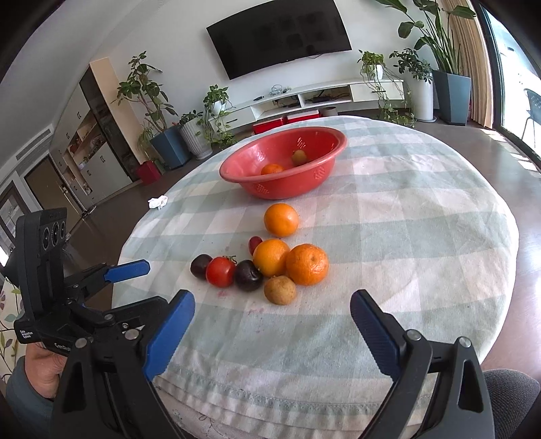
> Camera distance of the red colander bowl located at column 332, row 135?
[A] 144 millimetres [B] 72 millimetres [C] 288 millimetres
[C]
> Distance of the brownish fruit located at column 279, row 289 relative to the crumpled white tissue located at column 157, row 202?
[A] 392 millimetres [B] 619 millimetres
[A]
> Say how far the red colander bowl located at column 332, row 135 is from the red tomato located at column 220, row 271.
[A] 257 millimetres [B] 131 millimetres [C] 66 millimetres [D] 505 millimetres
[A]
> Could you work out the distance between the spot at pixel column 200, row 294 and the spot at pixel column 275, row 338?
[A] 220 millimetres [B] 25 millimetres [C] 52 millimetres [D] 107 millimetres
[D]
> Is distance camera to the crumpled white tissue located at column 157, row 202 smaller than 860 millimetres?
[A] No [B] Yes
[B]
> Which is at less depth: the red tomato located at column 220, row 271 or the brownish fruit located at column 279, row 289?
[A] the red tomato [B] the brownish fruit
[B]
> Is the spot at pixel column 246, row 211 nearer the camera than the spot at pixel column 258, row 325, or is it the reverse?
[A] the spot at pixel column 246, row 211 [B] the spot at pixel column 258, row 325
[B]
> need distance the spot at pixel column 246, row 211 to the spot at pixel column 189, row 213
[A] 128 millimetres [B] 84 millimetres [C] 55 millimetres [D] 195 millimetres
[A]
